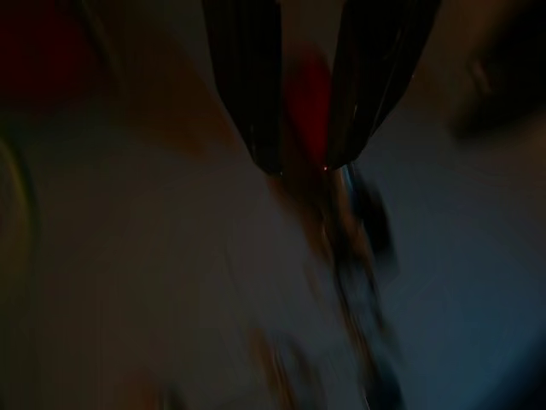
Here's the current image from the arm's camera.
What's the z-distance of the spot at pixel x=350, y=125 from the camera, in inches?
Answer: 3.2 in
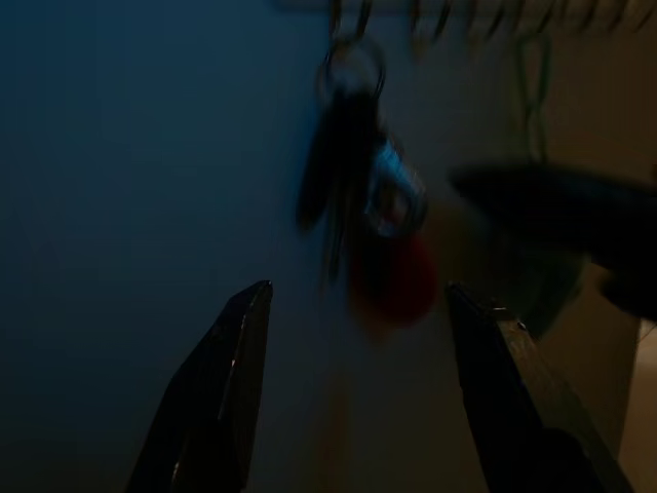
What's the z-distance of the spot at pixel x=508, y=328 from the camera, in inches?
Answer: 3.2 in
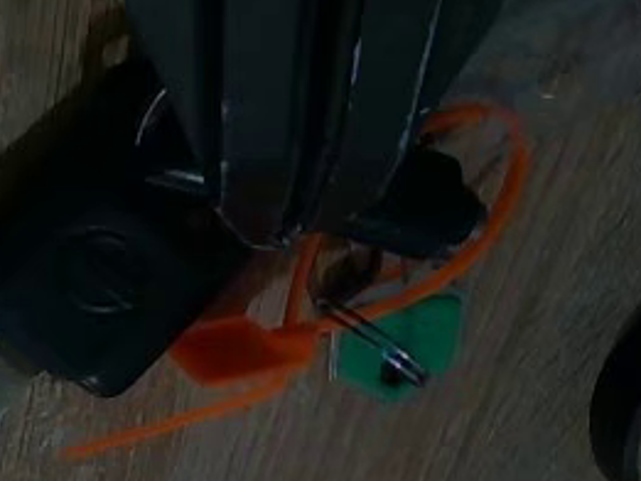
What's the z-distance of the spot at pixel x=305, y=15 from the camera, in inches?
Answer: 2.9 in
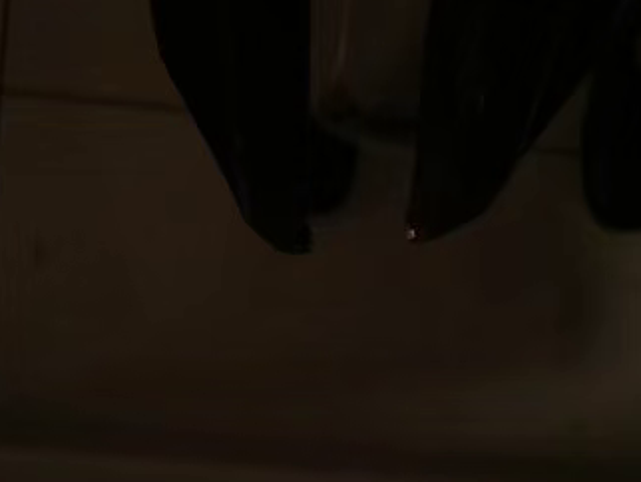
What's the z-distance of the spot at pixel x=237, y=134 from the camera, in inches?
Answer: 3.4 in
